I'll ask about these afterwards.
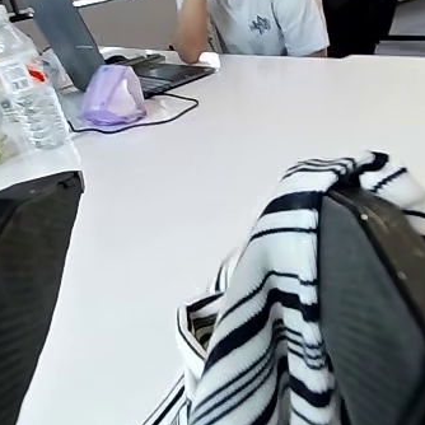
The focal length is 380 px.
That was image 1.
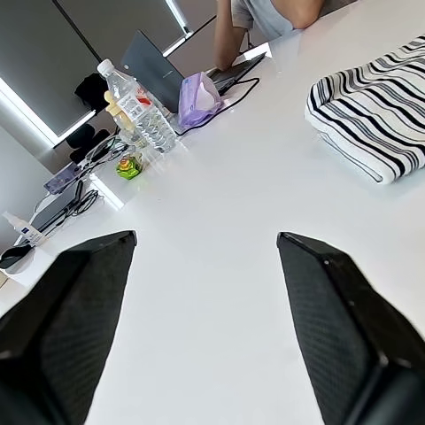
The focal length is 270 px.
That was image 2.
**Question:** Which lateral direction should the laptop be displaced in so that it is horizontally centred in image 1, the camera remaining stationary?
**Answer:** right

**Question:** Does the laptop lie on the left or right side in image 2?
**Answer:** left

